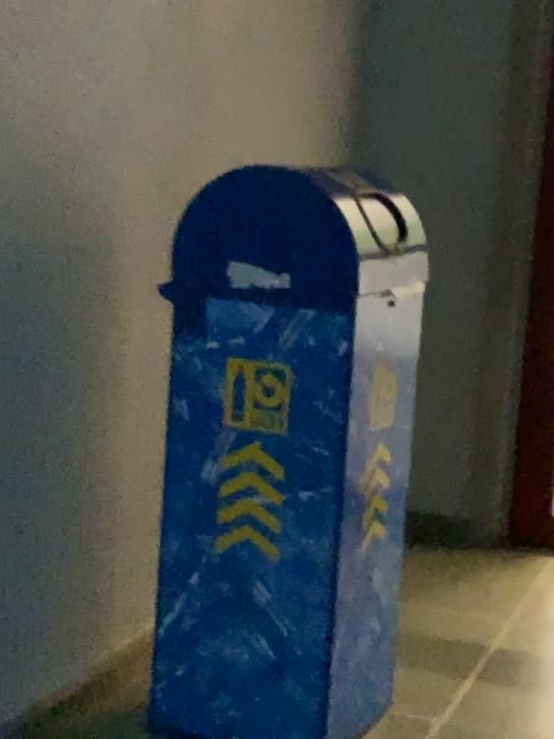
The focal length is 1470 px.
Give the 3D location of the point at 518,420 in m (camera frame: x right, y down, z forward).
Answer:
(0.69, 0.15, 4.19)

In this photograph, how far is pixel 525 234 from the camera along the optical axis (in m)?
4.10

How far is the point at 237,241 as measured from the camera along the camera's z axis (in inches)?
104

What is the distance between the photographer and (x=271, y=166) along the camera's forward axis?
348 centimetres

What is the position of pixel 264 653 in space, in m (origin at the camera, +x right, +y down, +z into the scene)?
(-0.02, 0.52, 2.71)

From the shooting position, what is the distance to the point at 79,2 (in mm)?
2631

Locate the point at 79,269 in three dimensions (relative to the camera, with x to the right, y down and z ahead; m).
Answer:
(-0.37, -0.19, 2.77)

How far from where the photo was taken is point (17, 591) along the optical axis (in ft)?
8.88

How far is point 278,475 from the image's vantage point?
265 cm

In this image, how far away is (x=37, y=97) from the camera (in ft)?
8.36

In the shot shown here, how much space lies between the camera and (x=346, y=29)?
3979 millimetres

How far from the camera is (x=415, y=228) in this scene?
9.37ft
